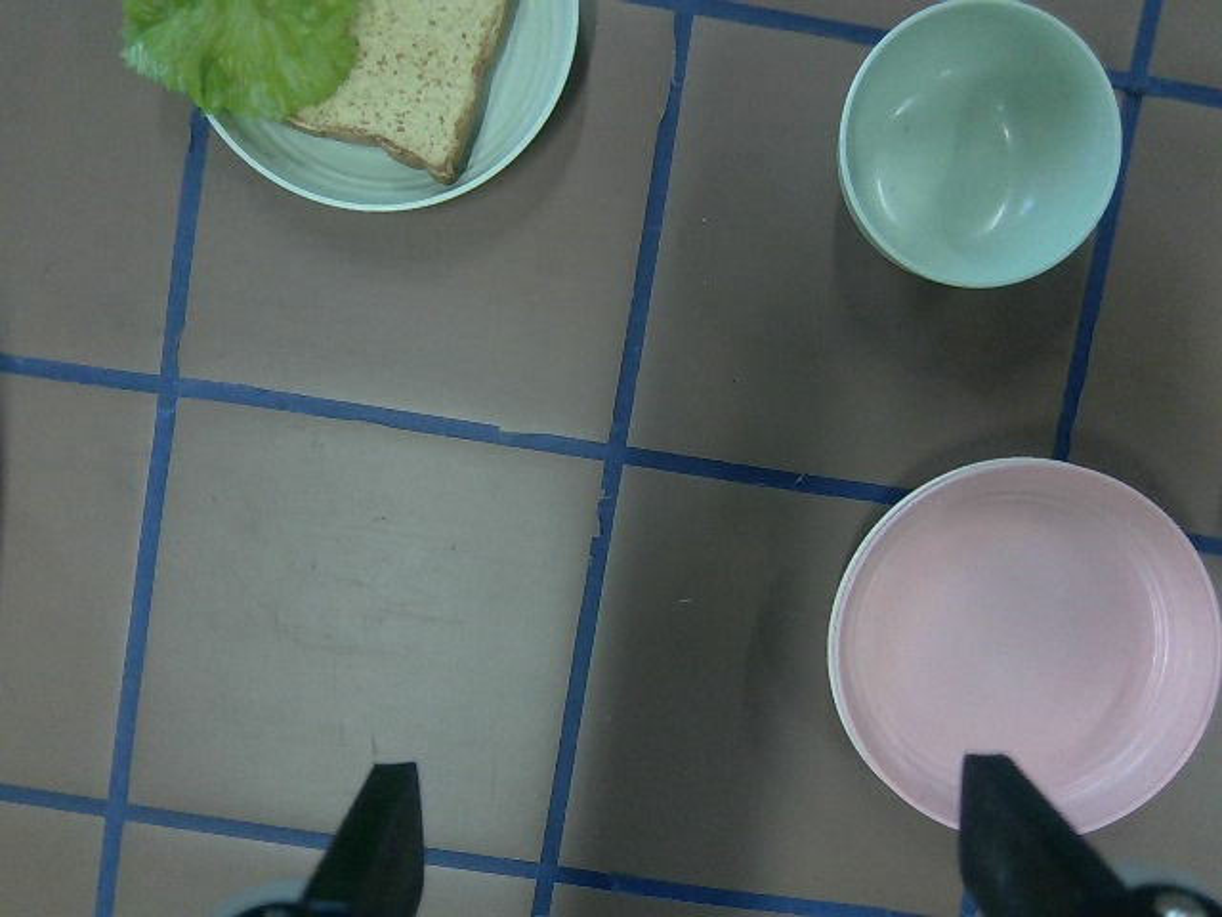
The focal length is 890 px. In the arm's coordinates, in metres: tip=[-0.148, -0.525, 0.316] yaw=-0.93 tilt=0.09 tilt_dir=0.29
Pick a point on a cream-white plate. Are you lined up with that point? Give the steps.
Cream-white plate: pixel (350, 176)
Going straight down, the gripper lands at: (626, 547)
Gap right in the picture ≈ -0.140 m
Gap up in the picture ≈ 0.198 m
Picture right, in the arm's axes = (cos(yaw), sin(yaw)) = (cos(-0.93), sin(-0.93)) = (0.598, -0.802)
Picture up, in the arm's axes = (-sin(yaw), cos(yaw)) = (0.802, 0.598)
Move = gap right · picture right + gap up · picture up = -0.140 · (0.598, -0.802) + 0.198 · (0.802, 0.598) = (0.075, 0.231) m
Goal = tip + move = (-0.148, -0.525) + (0.075, 0.231) = (-0.073, -0.294) m
Length of the move = √(0.075² + 0.231²) = 0.243 m
Lined up (within 0.02 m)? 0.243 ≥ 0.02, so no
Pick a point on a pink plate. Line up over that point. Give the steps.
Pink plate: pixel (1024, 612)
Going straight down, the gripper lands at: (626, 547)
Gap right in the picture ≈ 0.219 m
Gap up in the picture ≈ -0.040 m
Picture right, in the arm's axes = (cos(yaw), sin(yaw)) = (cos(-0.93), sin(-0.93)) = (0.598, -0.802)
Picture up, in the arm's axes = (-sin(yaw), cos(yaw)) = (0.802, 0.598)
Move = gap right · picture right + gap up · picture up = 0.219 · (0.598, -0.802) + (-0.040) · (0.802, 0.598) = (0.099, -0.200) m
Goal = tip + move = (-0.148, -0.525) + (0.099, -0.200) = (-0.049, -0.725) m
Length of the move = √(0.099² + (-0.200)²) = 0.223 m
Lined up to begin with (within 0.02 m)? 0.223 ≥ 0.02, so no
